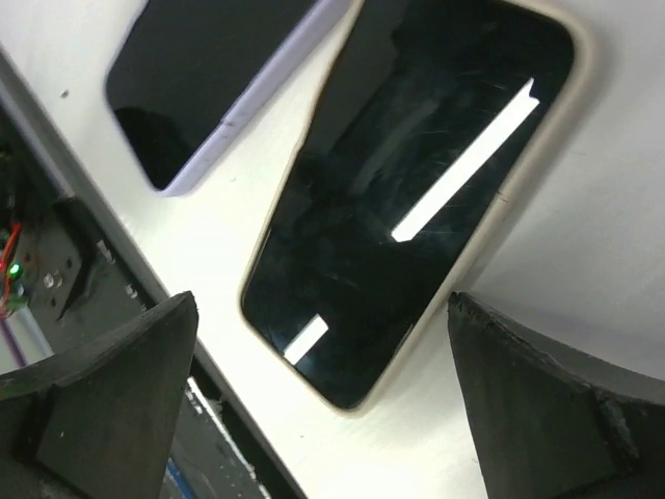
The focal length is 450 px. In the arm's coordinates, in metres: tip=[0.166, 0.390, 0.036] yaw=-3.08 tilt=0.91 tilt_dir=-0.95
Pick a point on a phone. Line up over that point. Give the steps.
Phone: at (210, 54)
Where the gripper would land: (345, 292)
Error right in the picture: about -0.063 m
Error up in the picture: about 0.090 m
Picture right, in the arm's axes = (cos(yaw), sin(yaw)) = (cos(-3.08), sin(-3.08)) = (-0.998, -0.062)
Picture up, in the arm's axes = (-sin(yaw), cos(yaw)) = (0.062, -0.998)
Move = error right * picture right + error up * picture up = -0.063 * (-0.998, -0.062) + 0.090 * (0.062, -0.998) = (0.068, -0.086) m
Goal = tip + move = (0.166, 0.390) + (0.068, -0.086) = (0.234, 0.304) m
Distance to move = sqrt(0.068^2 + (-0.086)^2) = 0.110 m
Lined up already (within 0.02 m)? 0.110 >= 0.02, so no
